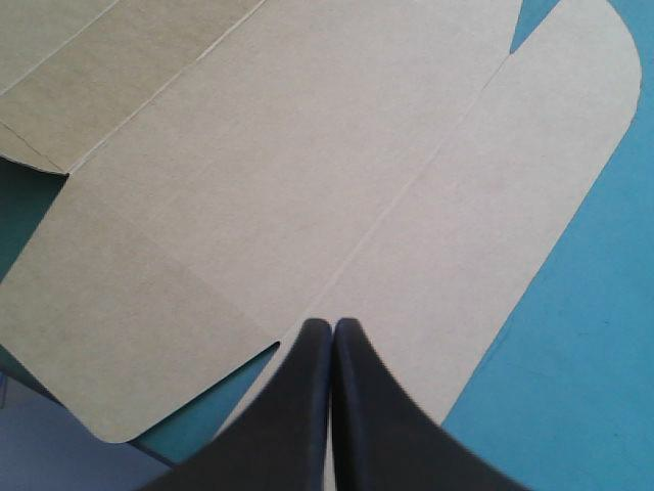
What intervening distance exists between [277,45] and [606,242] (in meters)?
0.274

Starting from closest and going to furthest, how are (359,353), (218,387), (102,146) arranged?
(359,353)
(218,387)
(102,146)

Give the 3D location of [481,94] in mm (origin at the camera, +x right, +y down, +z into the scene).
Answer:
(117, -96, 382)

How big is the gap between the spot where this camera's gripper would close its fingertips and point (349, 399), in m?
0.038

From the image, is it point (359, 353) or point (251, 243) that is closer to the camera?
point (359, 353)

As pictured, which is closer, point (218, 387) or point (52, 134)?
point (218, 387)

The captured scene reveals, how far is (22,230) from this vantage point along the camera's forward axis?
328 millimetres

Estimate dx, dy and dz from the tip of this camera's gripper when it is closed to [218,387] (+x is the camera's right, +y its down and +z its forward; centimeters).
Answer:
(-6.3, 6.3, 16.9)

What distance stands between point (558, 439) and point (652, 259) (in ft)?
0.444

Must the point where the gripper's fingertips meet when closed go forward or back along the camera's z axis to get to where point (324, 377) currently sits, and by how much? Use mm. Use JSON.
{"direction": "back", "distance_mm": 30}

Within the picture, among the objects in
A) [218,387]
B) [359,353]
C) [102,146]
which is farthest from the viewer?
[102,146]

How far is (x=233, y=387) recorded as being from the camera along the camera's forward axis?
0.291 metres

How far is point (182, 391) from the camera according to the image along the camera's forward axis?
28.9cm

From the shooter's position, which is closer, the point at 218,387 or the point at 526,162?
the point at 218,387

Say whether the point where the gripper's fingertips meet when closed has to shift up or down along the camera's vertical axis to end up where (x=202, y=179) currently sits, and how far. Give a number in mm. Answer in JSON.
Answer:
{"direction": "up", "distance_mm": 61}

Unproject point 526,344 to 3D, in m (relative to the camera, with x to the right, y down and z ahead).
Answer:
(0.122, 0.074, 0.310)

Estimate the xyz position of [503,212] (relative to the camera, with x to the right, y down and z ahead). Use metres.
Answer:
(0.120, -0.007, 0.344)

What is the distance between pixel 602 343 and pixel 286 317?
193 millimetres

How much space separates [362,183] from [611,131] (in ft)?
0.618

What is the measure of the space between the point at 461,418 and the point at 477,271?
0.090 meters

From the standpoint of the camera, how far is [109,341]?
0.980 ft

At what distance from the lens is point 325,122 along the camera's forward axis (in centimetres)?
36.8

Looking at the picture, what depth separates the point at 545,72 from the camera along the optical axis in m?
0.391

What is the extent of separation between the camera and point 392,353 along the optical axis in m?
0.304

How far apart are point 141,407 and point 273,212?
0.459ft

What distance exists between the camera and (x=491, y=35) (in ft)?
1.324

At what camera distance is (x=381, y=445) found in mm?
70
